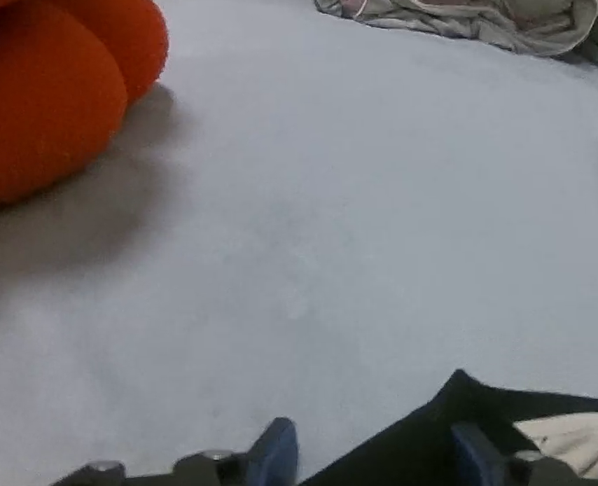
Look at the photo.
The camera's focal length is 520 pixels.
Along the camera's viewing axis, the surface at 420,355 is 0.199m out.
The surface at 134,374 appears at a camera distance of 0.174m.
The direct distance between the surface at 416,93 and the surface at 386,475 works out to 0.420m.
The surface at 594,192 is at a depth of 0.364m.
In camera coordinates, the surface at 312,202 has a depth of 0.285m.
